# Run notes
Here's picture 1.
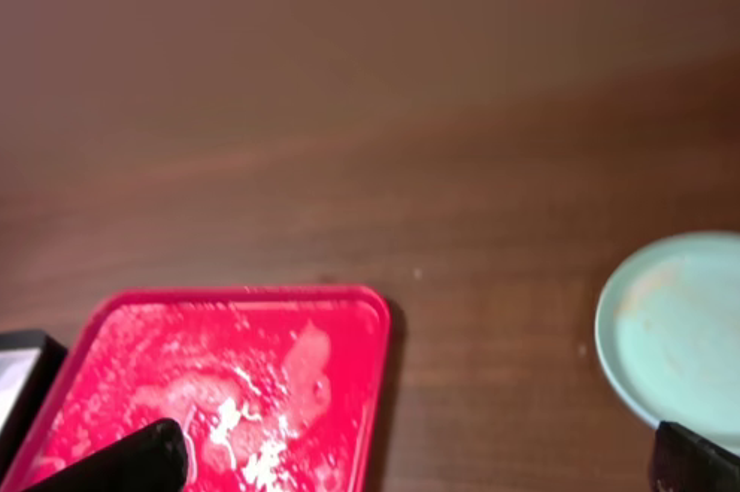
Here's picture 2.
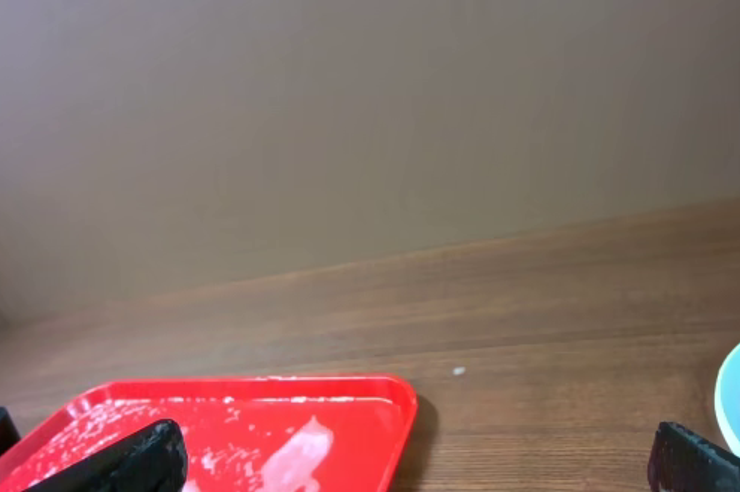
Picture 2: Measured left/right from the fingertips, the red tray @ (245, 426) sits 0.149 m left.
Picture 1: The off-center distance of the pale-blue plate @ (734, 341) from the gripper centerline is 0.259 m right.
